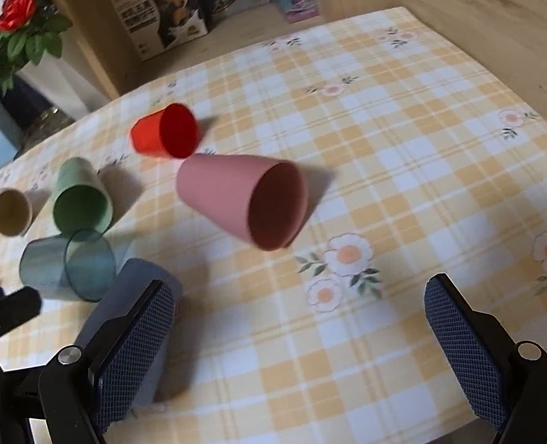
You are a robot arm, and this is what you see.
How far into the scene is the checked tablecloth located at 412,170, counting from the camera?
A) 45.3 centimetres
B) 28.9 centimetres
B) 28.9 centimetres
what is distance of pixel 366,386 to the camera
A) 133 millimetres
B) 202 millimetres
B) 202 millimetres
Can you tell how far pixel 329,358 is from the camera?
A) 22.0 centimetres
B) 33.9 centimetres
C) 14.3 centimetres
A) 22.0 centimetres
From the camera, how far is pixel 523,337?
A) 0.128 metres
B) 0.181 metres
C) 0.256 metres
B) 0.181 metres
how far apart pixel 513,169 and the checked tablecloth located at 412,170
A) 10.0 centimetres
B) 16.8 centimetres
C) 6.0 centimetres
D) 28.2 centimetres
A) 10.0 centimetres
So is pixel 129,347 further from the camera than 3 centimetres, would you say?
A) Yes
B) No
A) Yes
